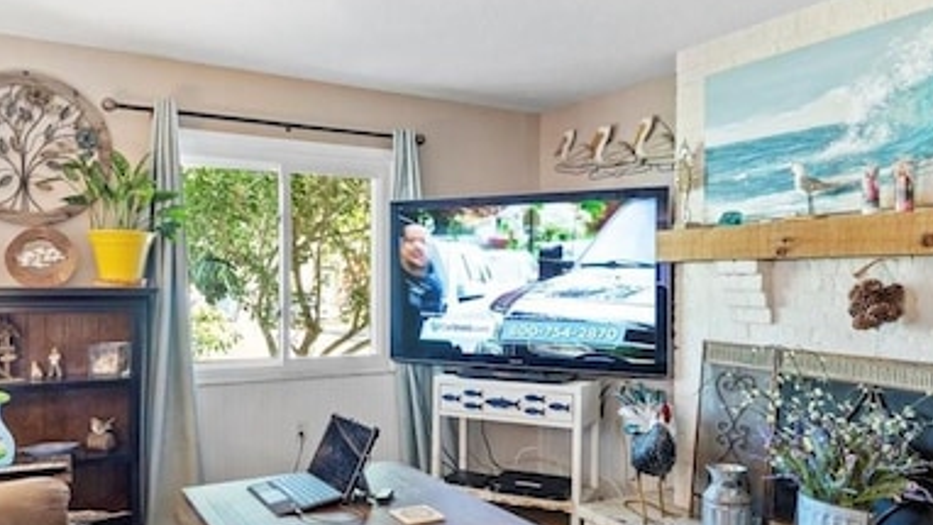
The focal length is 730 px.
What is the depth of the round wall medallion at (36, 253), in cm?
311.1
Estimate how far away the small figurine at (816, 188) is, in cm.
265.8
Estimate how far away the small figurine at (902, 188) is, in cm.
238.3
